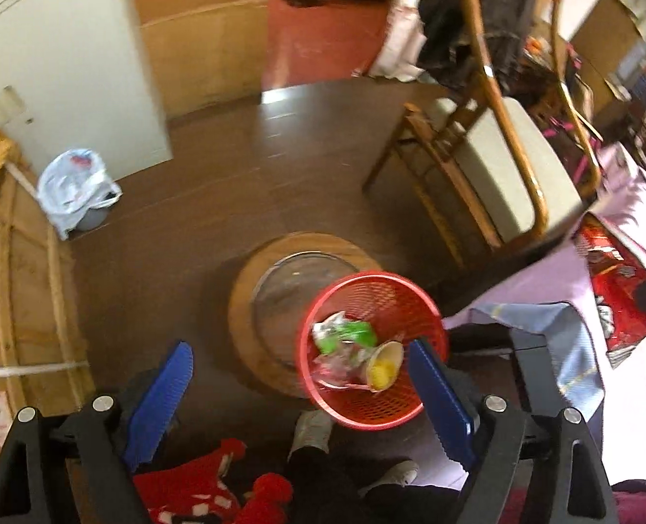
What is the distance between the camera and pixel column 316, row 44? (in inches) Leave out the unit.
69.3

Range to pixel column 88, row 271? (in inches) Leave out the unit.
31.8

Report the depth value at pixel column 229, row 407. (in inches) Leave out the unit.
30.9

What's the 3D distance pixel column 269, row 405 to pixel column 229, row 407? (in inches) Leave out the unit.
4.7

